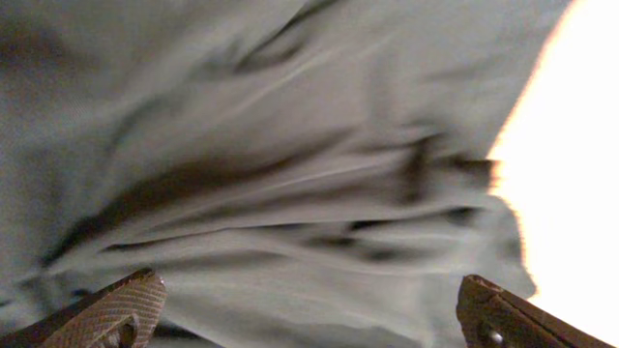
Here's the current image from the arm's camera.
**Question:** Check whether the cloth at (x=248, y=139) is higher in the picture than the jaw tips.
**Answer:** yes

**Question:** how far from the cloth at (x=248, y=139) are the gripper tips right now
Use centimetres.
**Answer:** 13

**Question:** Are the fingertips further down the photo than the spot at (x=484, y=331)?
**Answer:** no

